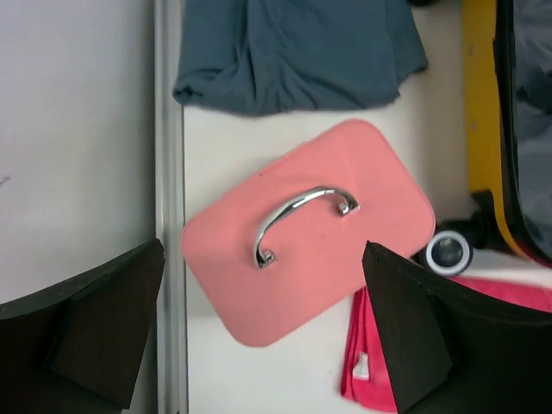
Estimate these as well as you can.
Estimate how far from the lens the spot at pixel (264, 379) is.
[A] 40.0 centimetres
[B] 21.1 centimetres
A
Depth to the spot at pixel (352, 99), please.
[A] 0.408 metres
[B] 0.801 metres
A
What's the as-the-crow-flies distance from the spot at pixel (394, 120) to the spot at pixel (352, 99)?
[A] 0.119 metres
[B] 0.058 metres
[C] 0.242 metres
B
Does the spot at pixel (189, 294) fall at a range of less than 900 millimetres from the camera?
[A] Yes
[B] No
A
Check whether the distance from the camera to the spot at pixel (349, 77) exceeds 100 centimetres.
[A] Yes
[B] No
B
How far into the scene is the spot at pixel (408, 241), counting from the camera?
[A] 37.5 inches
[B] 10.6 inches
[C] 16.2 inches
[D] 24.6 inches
B
